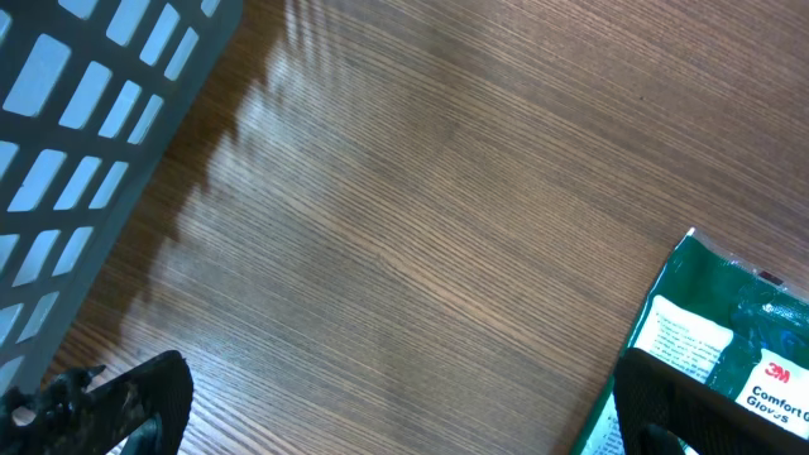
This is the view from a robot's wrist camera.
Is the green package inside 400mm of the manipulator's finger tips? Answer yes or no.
Yes
